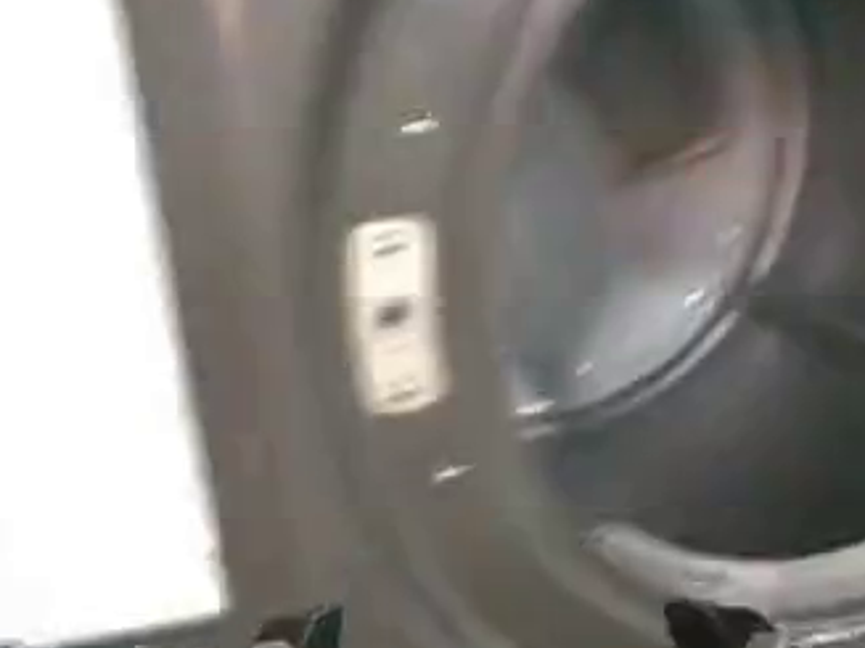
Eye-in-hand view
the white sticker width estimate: 4 cm.
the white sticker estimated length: 8 cm.
